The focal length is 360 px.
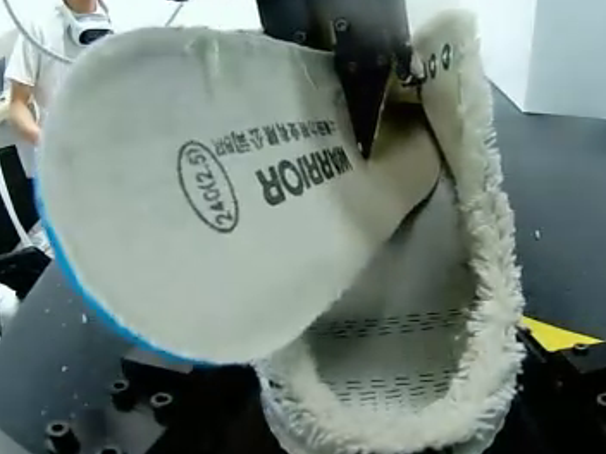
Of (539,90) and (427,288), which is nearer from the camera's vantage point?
(427,288)

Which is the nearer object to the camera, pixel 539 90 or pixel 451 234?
pixel 451 234

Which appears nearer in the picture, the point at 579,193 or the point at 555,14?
the point at 579,193

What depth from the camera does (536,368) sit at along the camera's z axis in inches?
2.86

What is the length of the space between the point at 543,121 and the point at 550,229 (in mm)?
174

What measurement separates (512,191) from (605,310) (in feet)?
0.324

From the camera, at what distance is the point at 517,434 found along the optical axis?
0.083 meters

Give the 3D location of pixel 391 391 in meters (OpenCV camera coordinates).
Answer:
(0.024, 0.050, 0.100)

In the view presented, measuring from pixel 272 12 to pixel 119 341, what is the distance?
5.94 inches

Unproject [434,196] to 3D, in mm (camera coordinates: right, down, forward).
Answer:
(68, -15, 179)

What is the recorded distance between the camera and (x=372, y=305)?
12.8cm

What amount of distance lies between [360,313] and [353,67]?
0.092m

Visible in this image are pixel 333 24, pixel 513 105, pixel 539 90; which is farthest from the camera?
pixel 513 105

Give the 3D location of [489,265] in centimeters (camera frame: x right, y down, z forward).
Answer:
(4.5, 1.0, 7.9)

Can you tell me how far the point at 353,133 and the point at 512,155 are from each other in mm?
152

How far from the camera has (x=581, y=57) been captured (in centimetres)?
23.6

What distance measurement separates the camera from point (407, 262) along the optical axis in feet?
0.468

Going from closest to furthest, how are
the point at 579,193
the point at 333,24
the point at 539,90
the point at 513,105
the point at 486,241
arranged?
the point at 486,241 < the point at 333,24 < the point at 579,193 < the point at 539,90 < the point at 513,105

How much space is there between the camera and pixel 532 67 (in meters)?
0.259

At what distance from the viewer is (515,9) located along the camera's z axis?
0.266 metres

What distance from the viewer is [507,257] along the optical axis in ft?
0.260

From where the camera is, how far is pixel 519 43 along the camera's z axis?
27.1 cm

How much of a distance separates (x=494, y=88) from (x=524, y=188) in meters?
0.229
